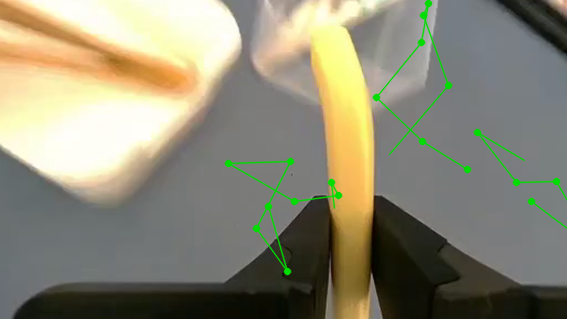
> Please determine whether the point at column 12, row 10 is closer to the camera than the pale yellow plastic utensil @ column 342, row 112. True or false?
False
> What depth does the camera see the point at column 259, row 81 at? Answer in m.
The point at column 259, row 81 sits about 0.313 m away.
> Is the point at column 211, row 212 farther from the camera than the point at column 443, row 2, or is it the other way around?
The point at column 443, row 2 is further away.
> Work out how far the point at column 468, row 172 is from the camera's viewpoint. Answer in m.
Roughly 0.355 m from the viewpoint.
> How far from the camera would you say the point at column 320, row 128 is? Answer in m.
Roughly 0.316 m from the viewpoint.
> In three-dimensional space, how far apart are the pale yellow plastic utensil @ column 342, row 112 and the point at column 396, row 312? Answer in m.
Best guess: 0.046 m.
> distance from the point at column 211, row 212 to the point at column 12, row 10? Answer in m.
My estimate is 0.169 m.
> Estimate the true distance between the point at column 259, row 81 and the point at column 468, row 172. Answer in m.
They're about 0.232 m apart.
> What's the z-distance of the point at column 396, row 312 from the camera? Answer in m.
Approximately 0.077 m.
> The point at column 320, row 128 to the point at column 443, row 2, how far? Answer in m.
They're about 0.278 m apart.
